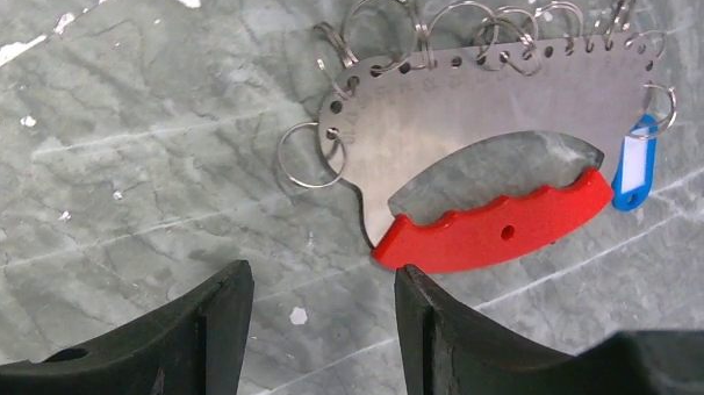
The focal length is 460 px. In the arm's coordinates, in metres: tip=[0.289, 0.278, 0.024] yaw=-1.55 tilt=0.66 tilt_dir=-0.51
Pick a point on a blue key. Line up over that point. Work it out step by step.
Blue key: pixel (631, 166)
Spot straight below the gripper: (315, 248)
Error right in the image ≈ 0.153 m
Error up in the image ≈ 0.019 m
Image right, in the arm's axes = (cos(yaw), sin(yaw)) = (cos(-1.55), sin(-1.55)) = (0.021, -1.000)
Image up, in the arm's axes = (-sin(yaw), cos(yaw)) = (1.000, 0.021)
Move = error right × image right + error up × image up = 0.153 × (0.021, -1.000) + 0.019 × (1.000, 0.021) = (0.022, -0.153) m
Goal = tip + move = (0.289, 0.278) + (0.022, -0.153) = (0.311, 0.125) m
Length of the move = √(0.022² + (-0.153)²) = 0.155 m
Lined up before the move (within 0.02 m)? 0.155 ≥ 0.02, so no
